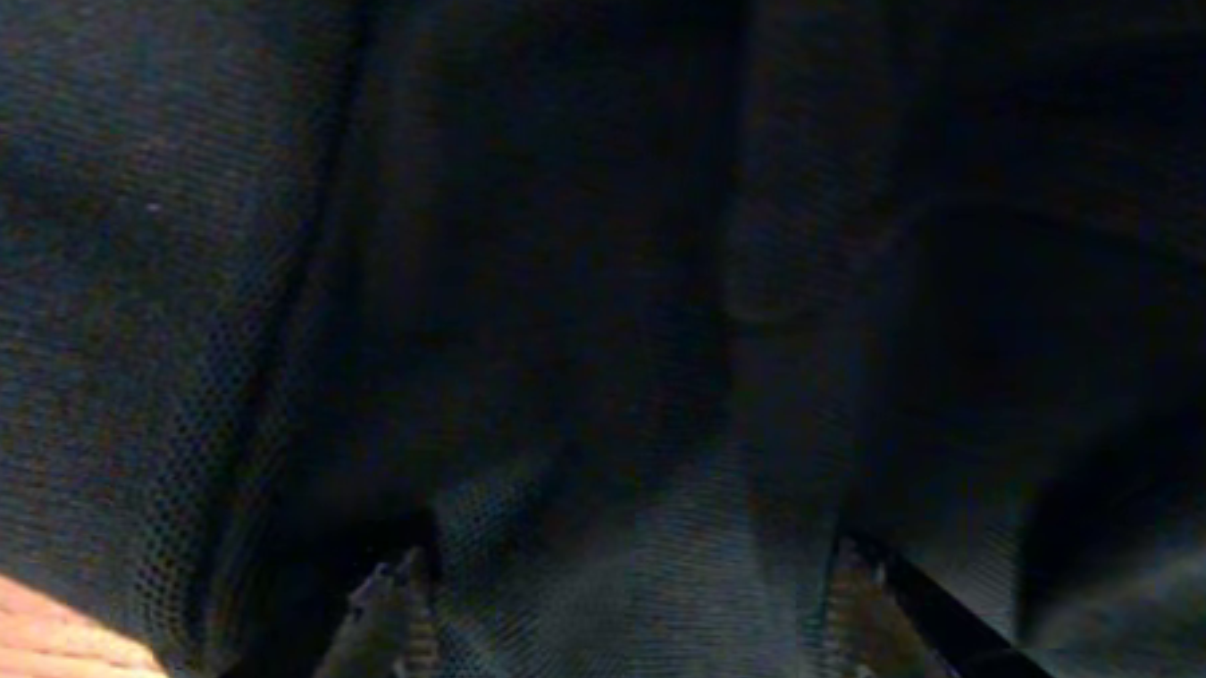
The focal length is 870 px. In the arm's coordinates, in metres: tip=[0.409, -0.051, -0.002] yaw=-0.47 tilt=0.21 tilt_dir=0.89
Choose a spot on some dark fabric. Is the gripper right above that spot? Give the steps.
Dark fabric: pixel (668, 180)
Spot straight below the gripper: (622, 575)
Offset right in the image ≈ 0.005 m
Offset up in the image ≈ 0.043 m
Image right, in the arm's axes = (cos(yaw), sin(yaw)) = (cos(-0.47), sin(-0.47)) = (0.892, -0.453)
Image up, in the arm's axes = (-sin(yaw), cos(yaw)) = (0.453, 0.892)
Move = offset right × image right + offset up × image up = 0.005 × (0.892, -0.453) + 0.043 × (0.453, 0.892) = (0.024, 0.036) m
New position = tip + move = (0.409, -0.051) + (0.024, 0.036) = (0.433, -0.015) m
Distance to move = √(0.024² + 0.036²) = 0.043 m
Lined up (within 0.02 m)? 0.043 ≥ 0.02, so no
